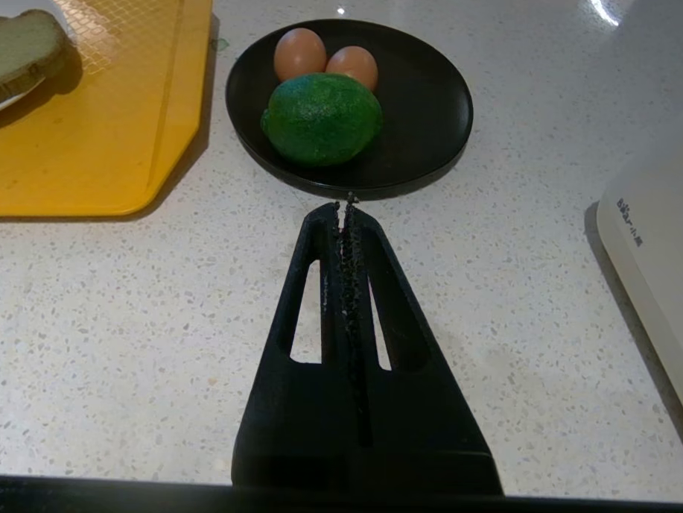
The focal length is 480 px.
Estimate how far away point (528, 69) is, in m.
0.448
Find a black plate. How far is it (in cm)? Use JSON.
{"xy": [421, 92], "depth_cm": 40.9}
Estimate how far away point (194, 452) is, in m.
0.262
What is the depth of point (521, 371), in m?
0.296
